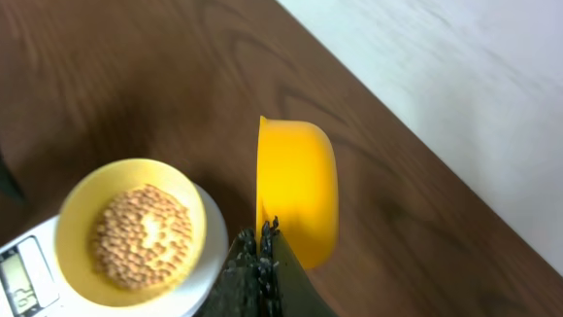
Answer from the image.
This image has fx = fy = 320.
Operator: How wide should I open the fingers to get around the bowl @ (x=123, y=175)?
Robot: About 12.0cm
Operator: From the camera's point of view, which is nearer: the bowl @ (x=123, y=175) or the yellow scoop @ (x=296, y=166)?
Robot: The yellow scoop
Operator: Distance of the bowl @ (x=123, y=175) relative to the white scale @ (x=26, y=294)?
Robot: About 14.1cm
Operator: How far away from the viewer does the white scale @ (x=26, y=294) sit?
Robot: About 28.6cm
